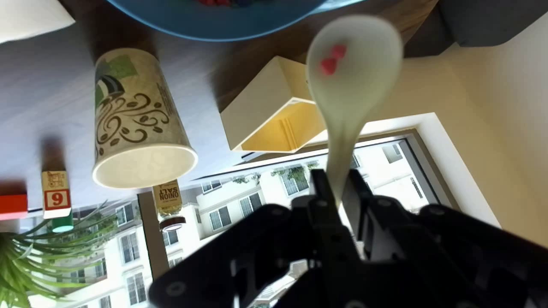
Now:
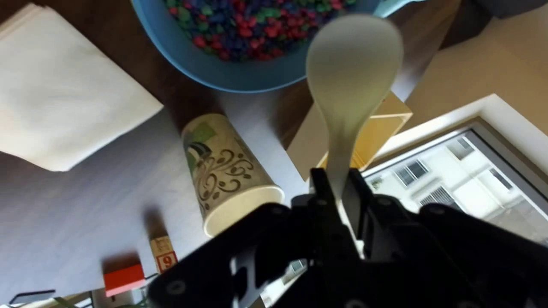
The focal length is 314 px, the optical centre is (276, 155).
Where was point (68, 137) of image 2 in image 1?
out of view
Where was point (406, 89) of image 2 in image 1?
hidden
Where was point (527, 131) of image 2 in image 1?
[449, 154]
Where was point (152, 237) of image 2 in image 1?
[44, 168]
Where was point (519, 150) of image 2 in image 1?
[438, 168]
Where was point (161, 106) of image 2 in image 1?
[71, 21]
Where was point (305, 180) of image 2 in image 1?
[231, 149]
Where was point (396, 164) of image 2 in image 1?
hidden
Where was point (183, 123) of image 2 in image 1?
[101, 51]
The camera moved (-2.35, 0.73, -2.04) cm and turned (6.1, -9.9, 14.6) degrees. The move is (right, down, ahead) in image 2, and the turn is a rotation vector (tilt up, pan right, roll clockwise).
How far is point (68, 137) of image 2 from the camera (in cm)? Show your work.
Same point in image 1: out of view, so can't triangulate
Depth ≈ 28.7 cm
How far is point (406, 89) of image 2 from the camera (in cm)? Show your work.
Same point in image 1: hidden, so can't triangulate
Depth ≈ 51.6 cm
